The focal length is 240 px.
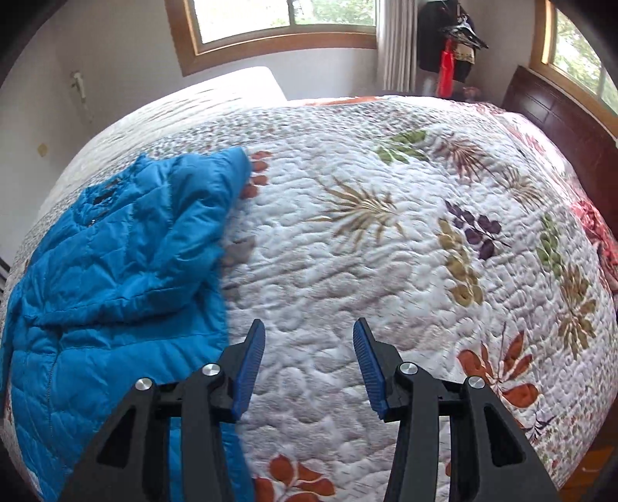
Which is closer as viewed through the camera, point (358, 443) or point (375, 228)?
point (358, 443)

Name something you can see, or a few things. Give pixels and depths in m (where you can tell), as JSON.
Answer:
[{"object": "bed", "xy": [386, 251], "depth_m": 0.179}, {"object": "dark wooden headboard", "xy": [560, 116]}]

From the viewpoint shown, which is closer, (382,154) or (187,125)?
(382,154)

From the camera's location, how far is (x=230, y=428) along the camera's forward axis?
0.365 feet

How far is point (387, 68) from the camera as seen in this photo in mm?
1253

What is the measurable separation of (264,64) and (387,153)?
1.597 m

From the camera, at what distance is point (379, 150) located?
12.12 inches

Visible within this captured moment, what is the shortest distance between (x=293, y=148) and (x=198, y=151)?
154 mm

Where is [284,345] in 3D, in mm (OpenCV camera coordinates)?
(-17, 56, 153)

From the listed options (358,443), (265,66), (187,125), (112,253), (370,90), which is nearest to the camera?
(358,443)

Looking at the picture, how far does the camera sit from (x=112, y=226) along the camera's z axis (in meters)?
0.200

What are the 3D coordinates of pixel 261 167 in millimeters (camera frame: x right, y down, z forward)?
(-57, -116, 266)

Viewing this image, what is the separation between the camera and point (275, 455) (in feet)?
0.373

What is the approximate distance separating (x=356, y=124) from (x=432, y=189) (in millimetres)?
212

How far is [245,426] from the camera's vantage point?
0.125 metres

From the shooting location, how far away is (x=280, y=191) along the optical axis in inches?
9.35

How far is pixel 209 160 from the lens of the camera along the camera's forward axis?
0.199 m

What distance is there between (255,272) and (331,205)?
93mm
